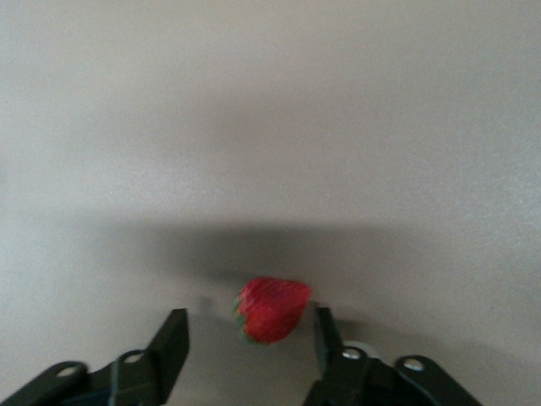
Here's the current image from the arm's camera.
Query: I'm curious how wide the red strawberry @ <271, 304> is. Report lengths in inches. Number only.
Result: 1.3
